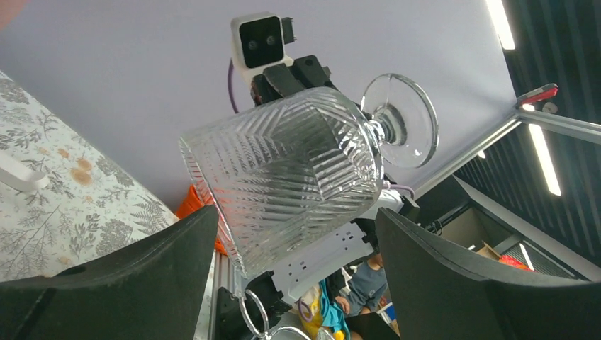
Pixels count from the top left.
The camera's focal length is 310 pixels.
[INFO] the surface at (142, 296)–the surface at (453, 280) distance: 7.9cm
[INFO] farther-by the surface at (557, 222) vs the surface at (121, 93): 318.0cm
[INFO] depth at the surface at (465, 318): 7.0cm
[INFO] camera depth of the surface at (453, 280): 7.5cm
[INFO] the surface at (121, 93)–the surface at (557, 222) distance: 495.2cm
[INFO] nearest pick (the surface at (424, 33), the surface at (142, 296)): the surface at (142, 296)
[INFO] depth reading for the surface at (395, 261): 11.9cm
